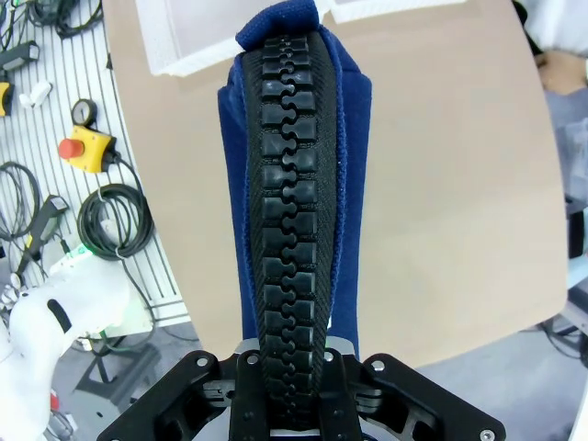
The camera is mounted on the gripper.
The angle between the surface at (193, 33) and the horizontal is 0 deg.
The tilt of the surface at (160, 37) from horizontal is 85 deg.
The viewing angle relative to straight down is 12 deg.
